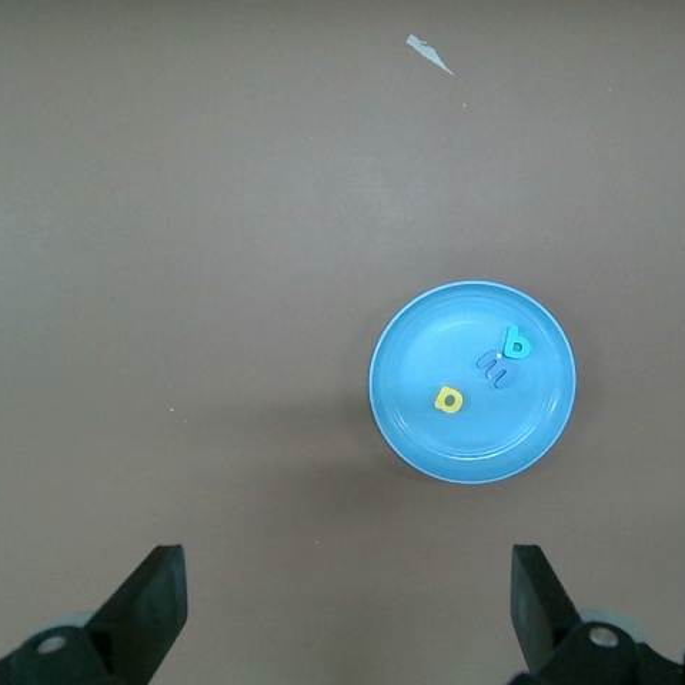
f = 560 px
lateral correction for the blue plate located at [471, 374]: Right.
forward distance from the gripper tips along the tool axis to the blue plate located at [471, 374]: 381 mm.
